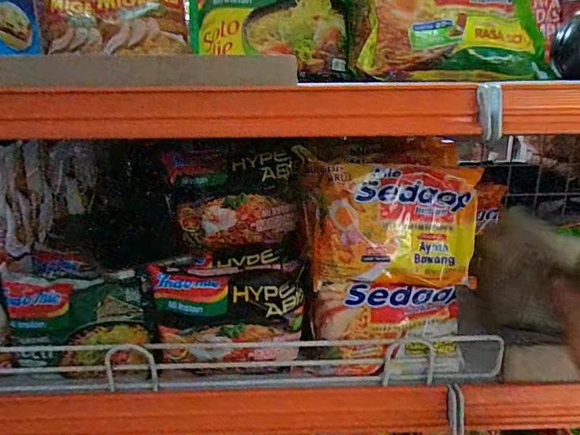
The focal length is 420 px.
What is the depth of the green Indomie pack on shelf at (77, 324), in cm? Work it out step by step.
Endpoints: (7, 318), (151, 318)
Real span ~ 11.9 cm
Apparent span = 151 - 7 = 144 px
Depth = focal length * real span / apparent span = 420 * 11.9 / 144 = 34.7 cm
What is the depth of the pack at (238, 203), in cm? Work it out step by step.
Endpoints: (171, 196), (296, 196)
Real span ~ 12.0 cm
Apparent span = 296 - 171 = 125 px
Depth = focal length * real span / apparent span = 420 * 12.0 / 125 = 40.3 cm
